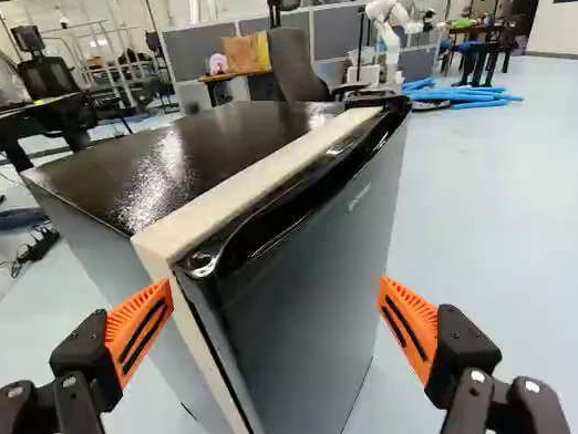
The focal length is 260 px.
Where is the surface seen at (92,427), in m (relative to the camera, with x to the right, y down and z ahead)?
(-0.066, 0.071, 0.081)

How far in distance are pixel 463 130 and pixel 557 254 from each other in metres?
1.862

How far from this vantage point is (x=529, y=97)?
3.460m

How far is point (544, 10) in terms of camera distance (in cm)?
606.2

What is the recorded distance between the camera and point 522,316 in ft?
3.178

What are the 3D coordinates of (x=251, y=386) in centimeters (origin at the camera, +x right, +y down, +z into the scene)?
(-3.4, 15.4, 23.1)

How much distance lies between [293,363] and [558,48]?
9.043 meters

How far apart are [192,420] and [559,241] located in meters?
1.735

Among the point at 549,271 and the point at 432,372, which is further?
the point at 549,271

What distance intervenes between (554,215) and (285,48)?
169.9cm

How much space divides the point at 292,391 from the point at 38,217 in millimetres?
2596

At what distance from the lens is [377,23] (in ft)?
8.981

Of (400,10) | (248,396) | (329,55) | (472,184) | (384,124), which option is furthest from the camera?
(329,55)

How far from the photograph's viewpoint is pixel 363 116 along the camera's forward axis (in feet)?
1.318

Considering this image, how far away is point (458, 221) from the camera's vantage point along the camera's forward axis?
58.19 inches

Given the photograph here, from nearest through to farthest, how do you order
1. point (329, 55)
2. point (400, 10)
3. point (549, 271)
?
point (549, 271) < point (400, 10) < point (329, 55)

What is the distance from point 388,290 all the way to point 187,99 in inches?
149.84

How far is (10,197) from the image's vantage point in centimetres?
243.3

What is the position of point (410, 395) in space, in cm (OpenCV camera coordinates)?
(35.7, 52.9, 77.2)

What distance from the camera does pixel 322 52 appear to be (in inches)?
139.01

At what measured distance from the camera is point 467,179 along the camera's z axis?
1858 millimetres

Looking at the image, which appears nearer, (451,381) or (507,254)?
(451,381)

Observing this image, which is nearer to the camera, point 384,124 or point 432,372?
point 432,372
